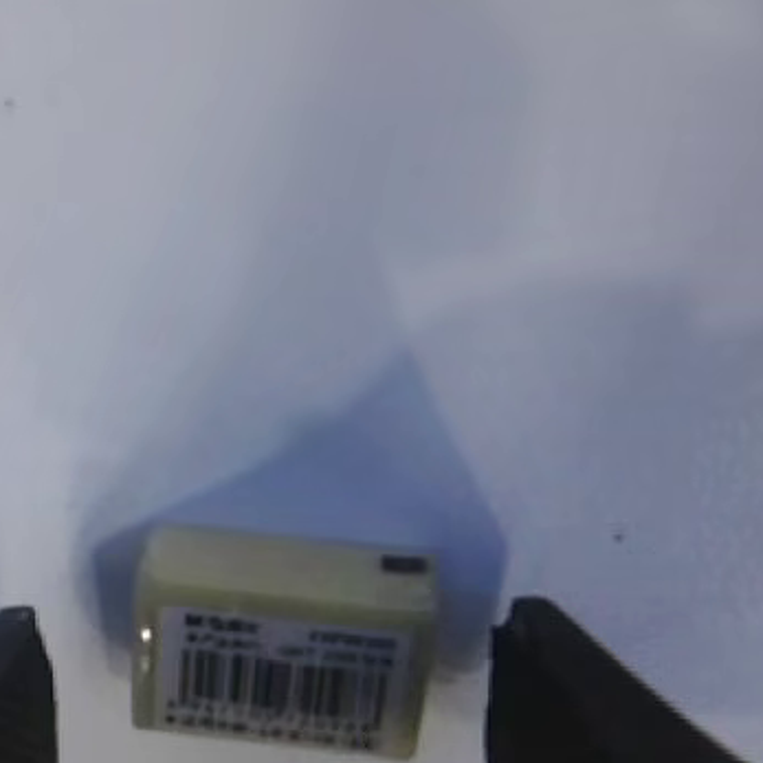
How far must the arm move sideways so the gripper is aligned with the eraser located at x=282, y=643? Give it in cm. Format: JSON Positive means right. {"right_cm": 0.2}
